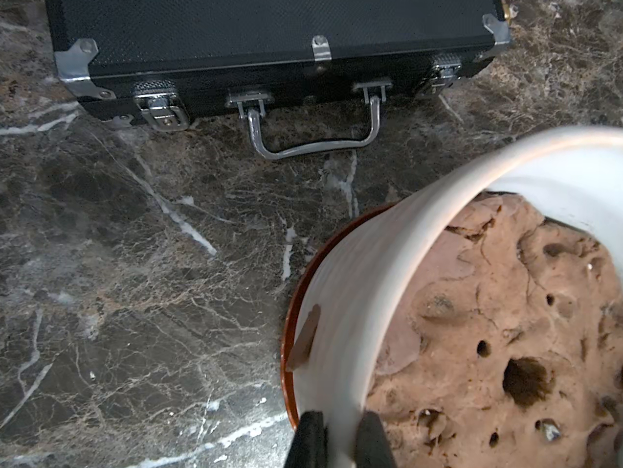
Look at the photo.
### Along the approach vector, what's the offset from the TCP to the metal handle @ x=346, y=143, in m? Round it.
0.21 m

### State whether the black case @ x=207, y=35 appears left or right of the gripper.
left

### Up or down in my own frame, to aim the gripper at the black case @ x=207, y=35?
up

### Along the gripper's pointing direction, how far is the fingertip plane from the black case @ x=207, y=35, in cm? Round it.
17 cm

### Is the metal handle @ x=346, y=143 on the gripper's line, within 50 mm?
yes

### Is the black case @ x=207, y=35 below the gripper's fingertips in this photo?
no

